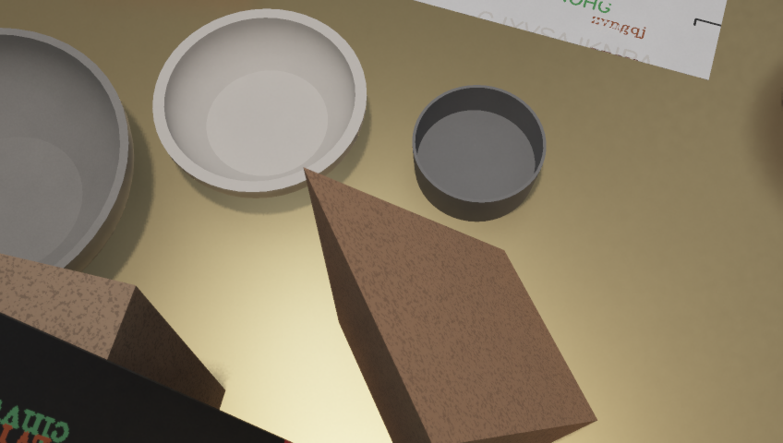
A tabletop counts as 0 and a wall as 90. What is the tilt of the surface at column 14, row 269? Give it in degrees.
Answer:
0
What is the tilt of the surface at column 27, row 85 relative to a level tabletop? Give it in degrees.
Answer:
47
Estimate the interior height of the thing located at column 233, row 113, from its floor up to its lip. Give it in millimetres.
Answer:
21
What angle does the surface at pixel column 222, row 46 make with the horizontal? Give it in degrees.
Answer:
64
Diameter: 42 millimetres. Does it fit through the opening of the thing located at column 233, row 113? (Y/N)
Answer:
Y
